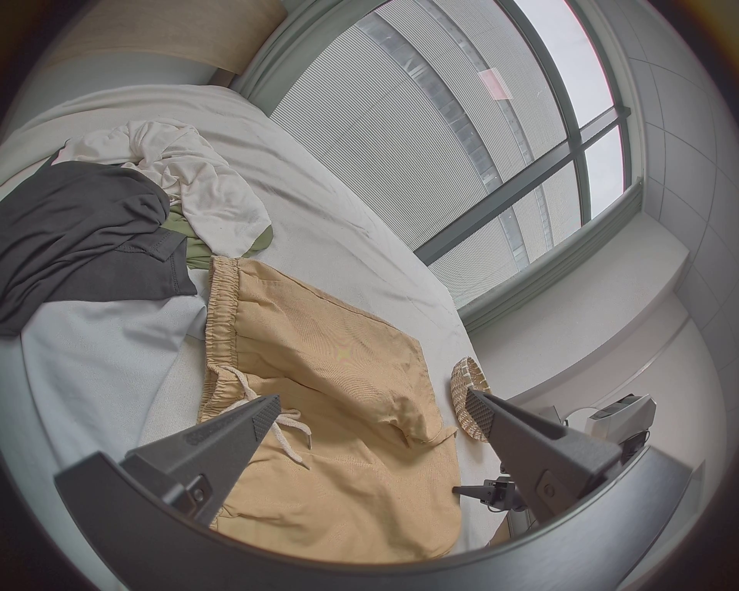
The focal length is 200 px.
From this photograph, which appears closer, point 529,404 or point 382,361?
point 382,361

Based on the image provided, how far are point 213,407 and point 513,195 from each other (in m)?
1.642

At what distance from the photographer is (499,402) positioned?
6.9 cm

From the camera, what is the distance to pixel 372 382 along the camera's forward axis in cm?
23.1

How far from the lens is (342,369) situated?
0.700 feet

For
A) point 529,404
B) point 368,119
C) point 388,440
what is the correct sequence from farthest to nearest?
point 529,404, point 368,119, point 388,440

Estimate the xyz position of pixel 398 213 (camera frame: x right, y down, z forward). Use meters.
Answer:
(0.200, -0.548, 1.260)

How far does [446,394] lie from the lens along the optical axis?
49.5 cm

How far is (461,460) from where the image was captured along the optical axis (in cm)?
35.9

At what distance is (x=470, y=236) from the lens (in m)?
1.305

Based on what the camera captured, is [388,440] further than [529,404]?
No

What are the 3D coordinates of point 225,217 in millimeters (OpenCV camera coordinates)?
(-203, -111, 234)

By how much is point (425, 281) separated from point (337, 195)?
624 mm

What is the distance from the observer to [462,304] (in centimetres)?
177.8

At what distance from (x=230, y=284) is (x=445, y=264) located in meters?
1.477

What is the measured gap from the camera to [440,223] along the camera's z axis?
4.412 feet

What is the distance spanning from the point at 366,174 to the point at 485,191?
2.752ft

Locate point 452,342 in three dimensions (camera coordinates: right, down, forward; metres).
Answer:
(0.368, 0.204, 0.828)

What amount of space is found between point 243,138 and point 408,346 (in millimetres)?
721

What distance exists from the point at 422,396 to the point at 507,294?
1.656 m

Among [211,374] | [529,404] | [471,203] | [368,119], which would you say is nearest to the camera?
[211,374]

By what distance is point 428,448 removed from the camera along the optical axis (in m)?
0.309

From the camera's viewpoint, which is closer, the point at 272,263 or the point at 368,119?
the point at 272,263
